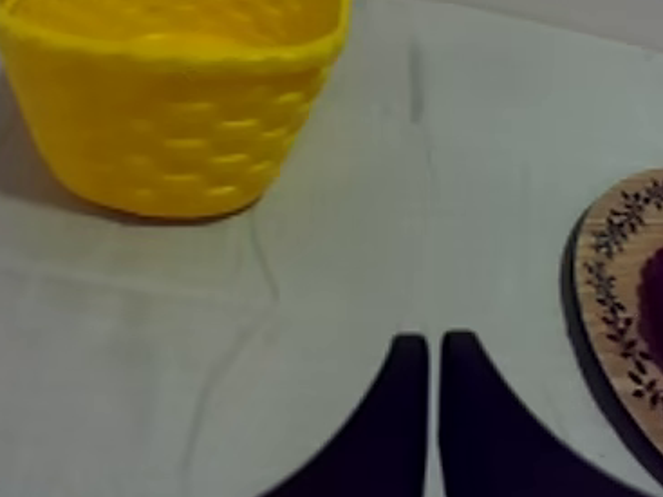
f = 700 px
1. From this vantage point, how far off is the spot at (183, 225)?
Around 0.40m
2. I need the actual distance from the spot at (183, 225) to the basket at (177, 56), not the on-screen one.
Around 0.12m
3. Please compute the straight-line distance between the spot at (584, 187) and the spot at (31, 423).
Around 0.39m
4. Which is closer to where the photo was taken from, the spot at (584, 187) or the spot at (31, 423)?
The spot at (31, 423)
